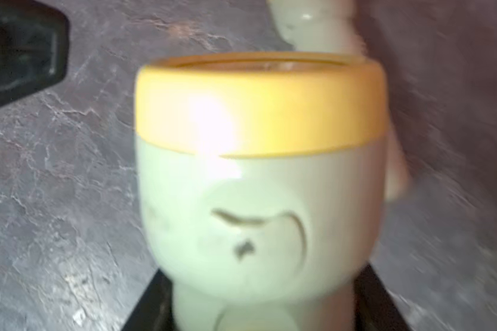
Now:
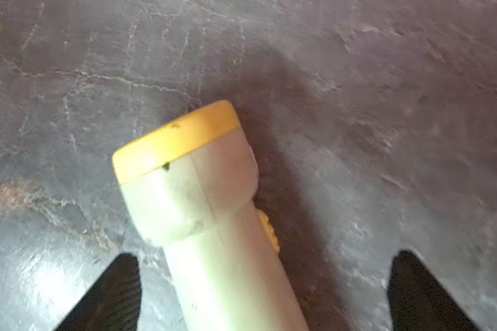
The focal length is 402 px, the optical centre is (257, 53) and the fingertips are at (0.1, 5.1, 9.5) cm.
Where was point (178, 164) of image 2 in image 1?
out of view
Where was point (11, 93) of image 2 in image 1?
out of view
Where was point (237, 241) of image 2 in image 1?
[344, 32]
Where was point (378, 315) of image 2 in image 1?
[428, 118]
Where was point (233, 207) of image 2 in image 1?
[343, 13]
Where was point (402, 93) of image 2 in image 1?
out of view
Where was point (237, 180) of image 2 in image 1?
out of view
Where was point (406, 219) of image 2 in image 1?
[449, 59]
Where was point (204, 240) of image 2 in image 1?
[325, 27]
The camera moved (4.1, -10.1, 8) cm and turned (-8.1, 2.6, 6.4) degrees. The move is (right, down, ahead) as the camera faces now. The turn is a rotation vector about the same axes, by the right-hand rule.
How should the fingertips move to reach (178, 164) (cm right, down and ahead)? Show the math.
Same point in image 1: out of view, so can't triangulate
Estimated depth ≈ 12.2 cm
Right of the camera ≈ -2.4 cm
Down from the camera ≈ 3.2 cm
Offset = (right, down, depth) − fingertips = (-2.4, 3.2, 12.2) − (0.1, 5.1, 9.5) = (-2.5, -1.9, 2.7) cm
Would the fingertips close on that exact spot? no
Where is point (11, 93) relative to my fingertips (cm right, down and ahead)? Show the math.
Same point in image 1: out of view, so can't triangulate
Estimated depth ≈ 17.9 cm
Right of the camera = (x − centre x) × depth ÷ focal length = (11 − 257) × 17.9 ÷ 402 = -11.0 cm
Down from the camera = (y − centre y) × depth ÷ focal length = (93 − 53) × 17.9 ÷ 402 = 1.8 cm
Offset = (right, down, depth) − fingertips = (-11.0, 1.8, 17.9) − (0.1, 5.1, 9.5) = (-11.1, -3.3, 8.4) cm
Would the fingertips close on that exact spot? no
